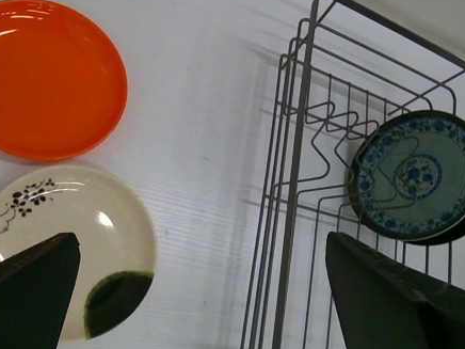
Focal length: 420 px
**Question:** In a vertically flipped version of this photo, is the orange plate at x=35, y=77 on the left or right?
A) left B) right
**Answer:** A

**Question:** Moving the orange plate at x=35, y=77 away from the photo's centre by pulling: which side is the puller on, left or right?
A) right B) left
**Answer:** B

